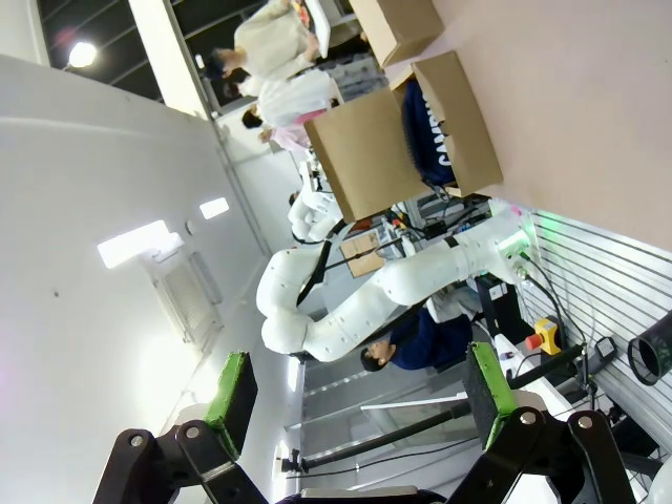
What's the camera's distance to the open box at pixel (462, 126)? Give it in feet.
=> About 1.9 ft.
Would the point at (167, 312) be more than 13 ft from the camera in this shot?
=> Nope.
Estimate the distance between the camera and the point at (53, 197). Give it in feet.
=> About 5.8 ft.
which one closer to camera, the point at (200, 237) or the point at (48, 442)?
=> The point at (48, 442).
